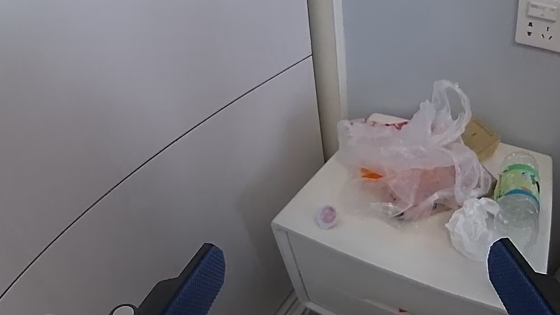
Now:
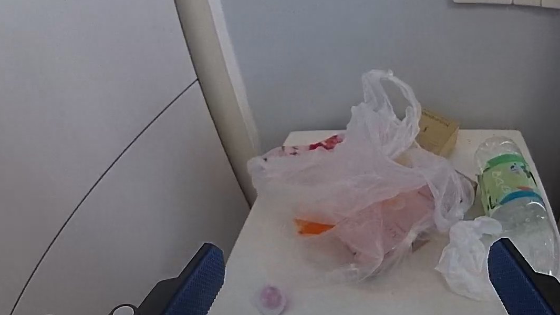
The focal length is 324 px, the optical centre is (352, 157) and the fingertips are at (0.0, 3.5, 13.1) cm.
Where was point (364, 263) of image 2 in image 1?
[399, 205]
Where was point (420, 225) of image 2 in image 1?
[443, 192]
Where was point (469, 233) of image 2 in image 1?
[476, 207]
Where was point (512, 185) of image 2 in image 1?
[518, 185]
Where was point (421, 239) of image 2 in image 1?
[442, 203]
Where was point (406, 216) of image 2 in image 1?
[436, 186]
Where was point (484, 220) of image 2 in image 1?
[489, 201]
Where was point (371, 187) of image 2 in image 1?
[416, 156]
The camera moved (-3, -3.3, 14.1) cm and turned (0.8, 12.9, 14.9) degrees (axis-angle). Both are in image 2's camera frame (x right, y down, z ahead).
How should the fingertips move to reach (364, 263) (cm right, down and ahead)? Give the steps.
In image 1: (399, 205)
Lens distortion: small
With the camera's turn undone = (399, 205) rotated by (-0.8, -12.9, -14.9) degrees = (338, 205)
Parallax in y = 205 - 263 = -58 px
Pixels from centre = 205 - 157 = 48 px
Depth = (focal length * move down - pixels from centre * move ahead) / parallax = (324 * (-3.3) - 48 * 14.1) / (-58) = (-1069.2 - 676.8) / (-58) = -1746 / (-58) = 30.1 cm
Right of the camera ≈ 1.2 cm
Down from the camera ≈ 10.3 cm
Offset = (right, down, depth) - fingertips = (1.2, 10.3, 30.1) - (0.0, 3.5, 13.1) = (1.2, 6.8, 17.0) cm
Would closing now pinch that exact spot? no
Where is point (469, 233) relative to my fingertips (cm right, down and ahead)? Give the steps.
In image 1: (476, 207)
Lens distortion: small
With the camera's turn undone = (476, 207) rotated by (-0.8, -12.9, -14.9) degrees = (407, 186)
Parallax in x = 407 - 469 = -62 px
Pixels from centre = 407 - 352 = 55 px
Depth = (focal length * move right - pixels from centre * move ahead) / parallax = (324 * (-3) - 55 * 14.1) / (-62) = (-972 - 775.5) / (-62) = -1747.5 / (-62) = 28.2 cm
Right of the camera ≈ 10.9 cm
Down from the camera ≈ 7.1 cm
Offset = (right, down, depth) - fingertips = (10.9, 7.1, 28.2) - (0.0, 3.5, 13.1) = (10.9, 3.6, 15.1) cm
Would closing now pinch that exact spot? no
